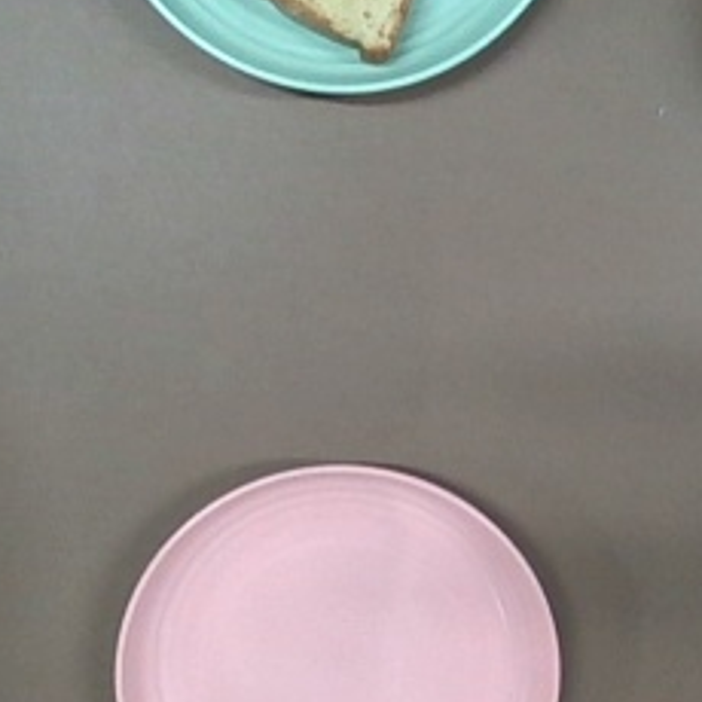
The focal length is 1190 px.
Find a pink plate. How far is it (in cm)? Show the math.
Pixel: (340, 673)
Opposite edges: (114, 674), (560, 674)
Size in the image = 560 − 114 = 446 px
True size ≈ 20.3 cm
Distance = focal length × true size ÷ size in the image = 1190 × 20.3 ÷ 446 = 54.2 cm
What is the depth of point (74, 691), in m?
0.549
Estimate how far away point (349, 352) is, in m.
0.529
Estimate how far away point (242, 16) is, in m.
0.486
